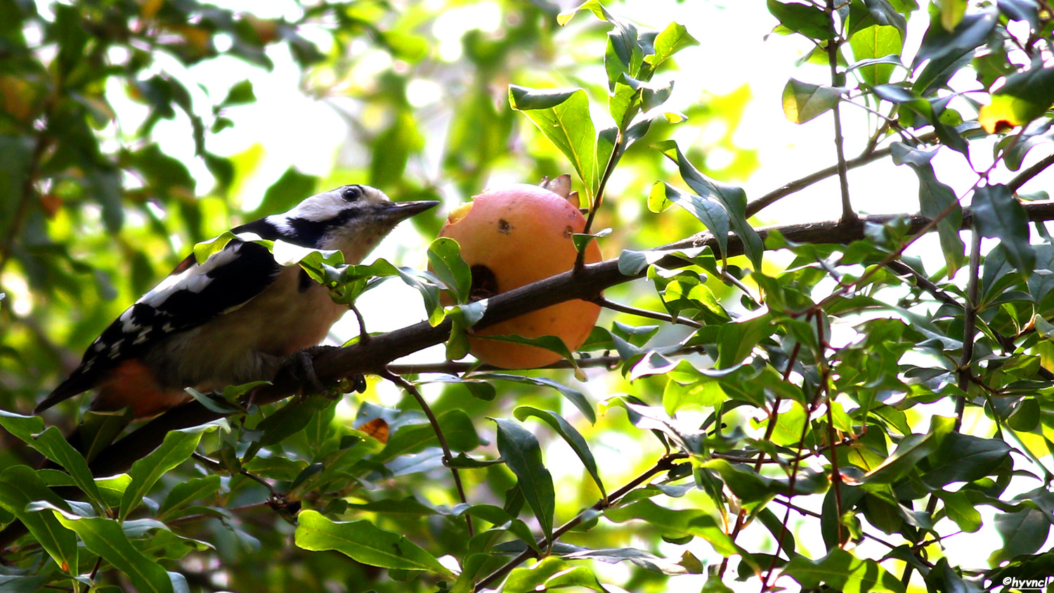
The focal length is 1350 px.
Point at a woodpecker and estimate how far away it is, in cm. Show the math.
Location: (230, 308)
Endpoints: (37, 413), (436, 201)
Size in pixels = sqrt((436 - 37)^2 + (413 - 201)^2) = 452 px
Physical size ≈ 18.5 cm
Distance from the camera = focal length * physical size / size in pixels = 1350 * 18.5 / 452 = 55.3 cm
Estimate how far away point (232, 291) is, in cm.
53.9
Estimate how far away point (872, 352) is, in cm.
32.4
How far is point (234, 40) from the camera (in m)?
0.63
